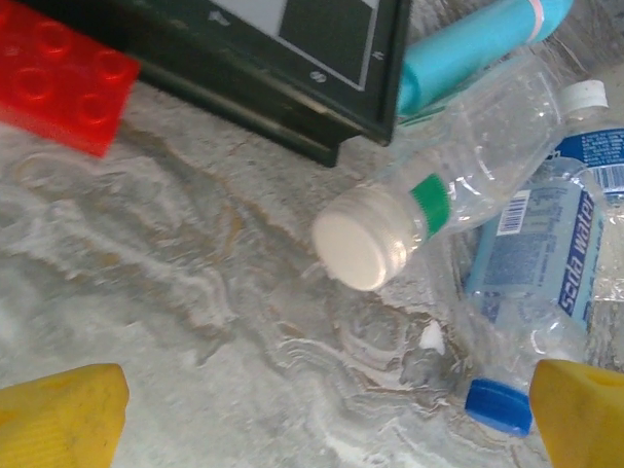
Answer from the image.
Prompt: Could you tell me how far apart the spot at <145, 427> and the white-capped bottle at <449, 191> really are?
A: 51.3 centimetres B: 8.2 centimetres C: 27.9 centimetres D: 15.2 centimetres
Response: D

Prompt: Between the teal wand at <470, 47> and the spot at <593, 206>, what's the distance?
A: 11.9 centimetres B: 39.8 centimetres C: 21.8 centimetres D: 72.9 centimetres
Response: A

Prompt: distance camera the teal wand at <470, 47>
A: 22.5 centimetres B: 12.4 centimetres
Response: A

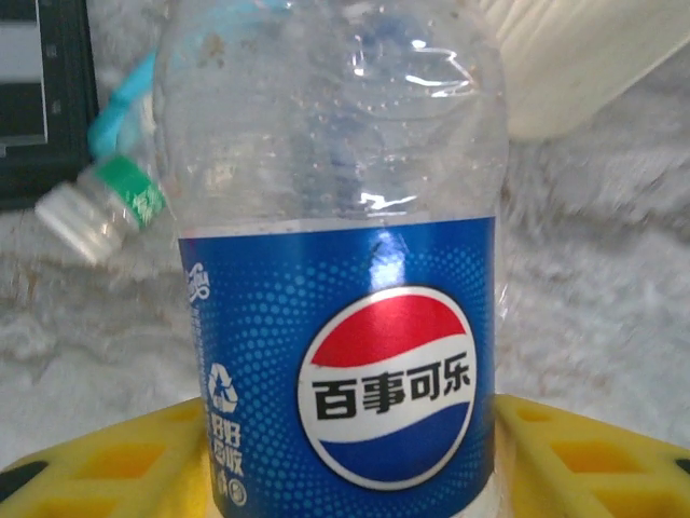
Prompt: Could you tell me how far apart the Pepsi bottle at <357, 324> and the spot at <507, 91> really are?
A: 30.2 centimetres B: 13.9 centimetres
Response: A

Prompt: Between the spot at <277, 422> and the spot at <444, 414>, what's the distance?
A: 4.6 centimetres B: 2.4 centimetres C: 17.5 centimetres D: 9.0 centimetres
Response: B

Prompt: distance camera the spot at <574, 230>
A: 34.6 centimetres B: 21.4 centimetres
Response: A

